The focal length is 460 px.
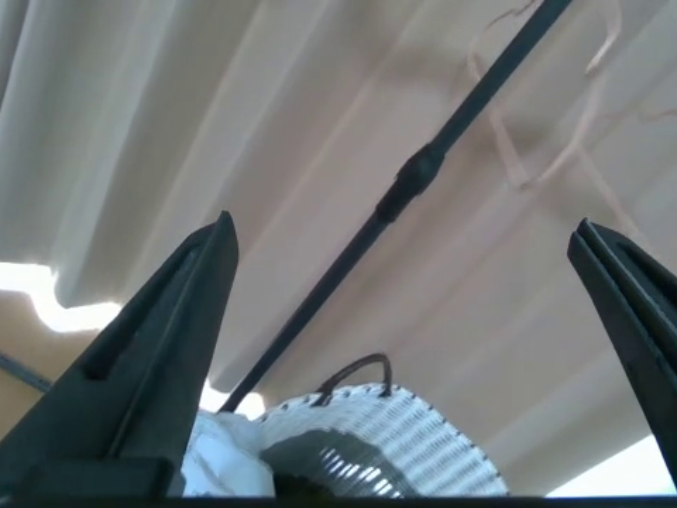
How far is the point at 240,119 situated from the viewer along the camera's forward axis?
0.763 m

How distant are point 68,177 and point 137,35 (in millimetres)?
299

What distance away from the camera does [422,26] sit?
0.618 m

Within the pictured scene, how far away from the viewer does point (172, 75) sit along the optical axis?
2.275 feet

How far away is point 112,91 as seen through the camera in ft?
2.475

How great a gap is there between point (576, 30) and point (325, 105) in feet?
1.208

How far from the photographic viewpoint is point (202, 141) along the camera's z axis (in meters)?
0.781

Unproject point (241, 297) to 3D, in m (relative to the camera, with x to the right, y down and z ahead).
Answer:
(-0.192, 0.087, 0.953)

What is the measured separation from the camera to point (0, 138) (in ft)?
2.637

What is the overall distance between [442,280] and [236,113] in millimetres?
469

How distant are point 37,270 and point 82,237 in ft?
0.467

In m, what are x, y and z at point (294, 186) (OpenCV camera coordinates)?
(-0.071, -0.112, 0.779)

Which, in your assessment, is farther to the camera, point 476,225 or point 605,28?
point 476,225

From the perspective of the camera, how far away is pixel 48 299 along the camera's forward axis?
936 mm

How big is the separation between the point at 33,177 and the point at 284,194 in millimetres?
434

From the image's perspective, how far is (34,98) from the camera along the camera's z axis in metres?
0.740

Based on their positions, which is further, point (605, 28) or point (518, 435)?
point (518, 435)

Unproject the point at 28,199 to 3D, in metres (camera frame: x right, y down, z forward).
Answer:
(-0.547, -0.097, 0.859)

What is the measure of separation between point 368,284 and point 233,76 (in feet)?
1.420

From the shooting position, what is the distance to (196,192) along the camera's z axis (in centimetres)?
84.5

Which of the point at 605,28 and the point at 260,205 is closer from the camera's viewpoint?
the point at 605,28
